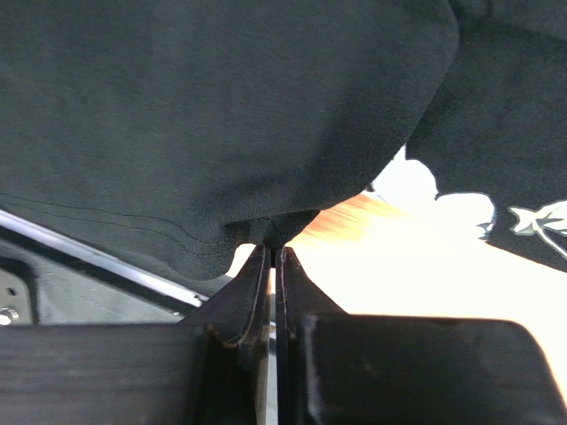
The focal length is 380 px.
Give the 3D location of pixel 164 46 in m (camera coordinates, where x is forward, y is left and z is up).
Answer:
(0.126, 0.040, 0.056)

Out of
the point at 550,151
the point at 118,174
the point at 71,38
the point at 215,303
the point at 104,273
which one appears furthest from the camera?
the point at 104,273

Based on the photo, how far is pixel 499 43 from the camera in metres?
0.10

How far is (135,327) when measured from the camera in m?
0.03

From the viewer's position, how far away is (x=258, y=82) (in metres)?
0.12

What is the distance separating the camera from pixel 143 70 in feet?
0.43

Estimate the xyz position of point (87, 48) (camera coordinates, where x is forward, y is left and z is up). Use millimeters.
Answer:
(135, 71, 60)

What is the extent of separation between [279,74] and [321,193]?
4.3cm

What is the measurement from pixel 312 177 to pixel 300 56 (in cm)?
4.0

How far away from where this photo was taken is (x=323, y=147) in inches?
5.03

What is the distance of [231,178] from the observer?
145 mm

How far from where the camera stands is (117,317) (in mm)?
214

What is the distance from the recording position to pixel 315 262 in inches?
6.41

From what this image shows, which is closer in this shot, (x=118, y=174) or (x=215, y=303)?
(x=215, y=303)

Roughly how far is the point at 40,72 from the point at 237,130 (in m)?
0.09

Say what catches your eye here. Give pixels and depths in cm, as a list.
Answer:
- shirt (165, 115): 13.9 cm

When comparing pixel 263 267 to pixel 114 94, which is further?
pixel 114 94

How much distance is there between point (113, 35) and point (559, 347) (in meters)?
0.21
